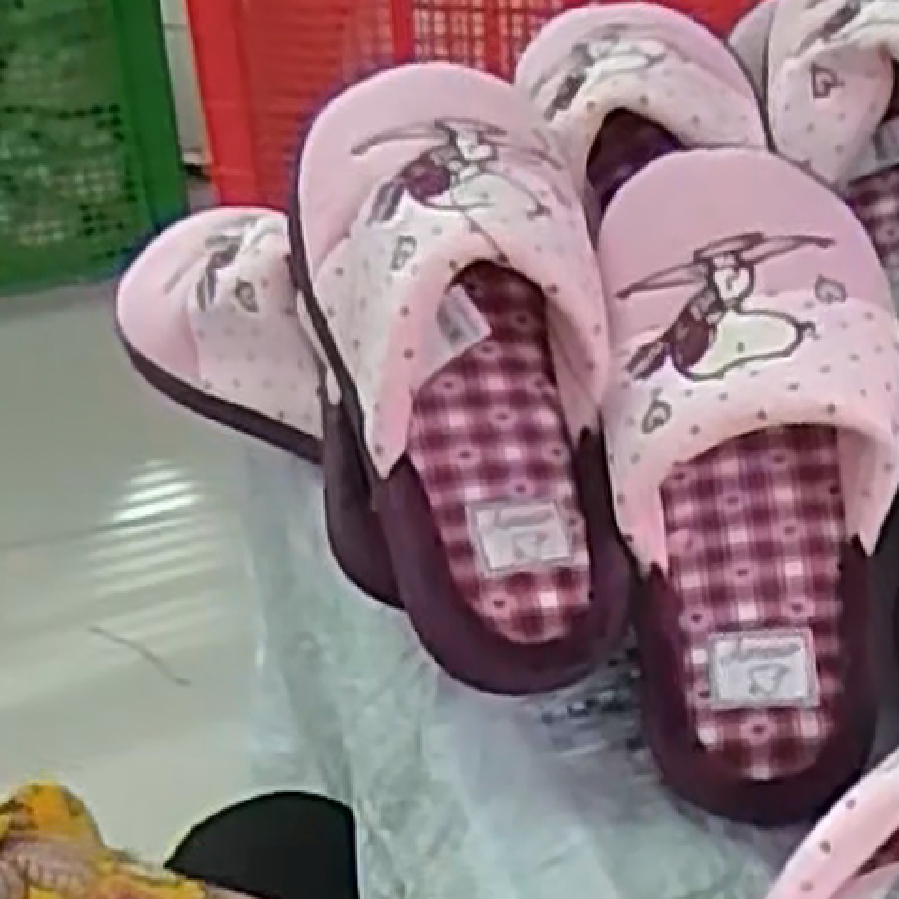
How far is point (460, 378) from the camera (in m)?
0.468
